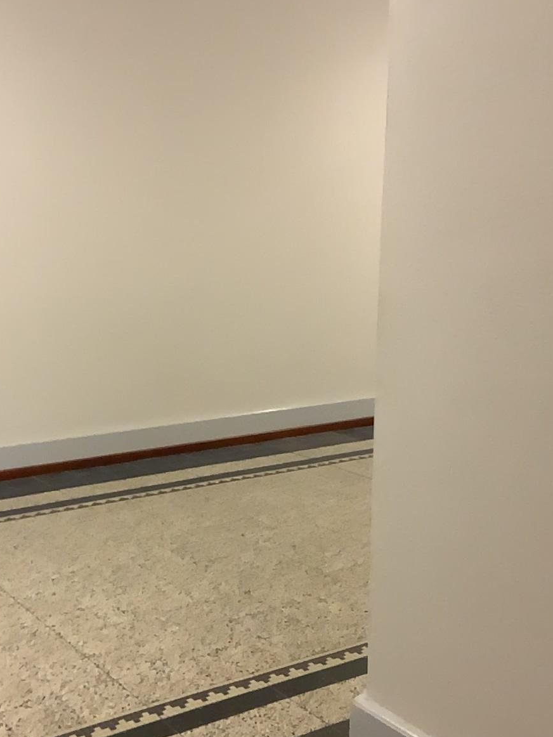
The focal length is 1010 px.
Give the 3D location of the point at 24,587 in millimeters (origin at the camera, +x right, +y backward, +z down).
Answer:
(-1019, -4015, 885)

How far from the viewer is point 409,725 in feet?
8.45

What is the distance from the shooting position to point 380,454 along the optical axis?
256 cm

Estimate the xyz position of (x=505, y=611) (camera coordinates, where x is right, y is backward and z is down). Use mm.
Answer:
(512, -2290, 545)

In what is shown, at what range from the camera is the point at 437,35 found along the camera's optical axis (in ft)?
7.67

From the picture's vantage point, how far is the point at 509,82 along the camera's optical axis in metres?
2.17

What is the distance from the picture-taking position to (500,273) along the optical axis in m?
2.23

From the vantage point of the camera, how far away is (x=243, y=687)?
320 centimetres

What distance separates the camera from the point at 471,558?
2.36 m

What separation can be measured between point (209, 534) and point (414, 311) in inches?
102

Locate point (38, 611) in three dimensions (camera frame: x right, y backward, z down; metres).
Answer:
(-0.90, -3.78, 0.92)

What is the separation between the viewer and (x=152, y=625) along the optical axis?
368 centimetres

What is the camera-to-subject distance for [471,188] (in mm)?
2280
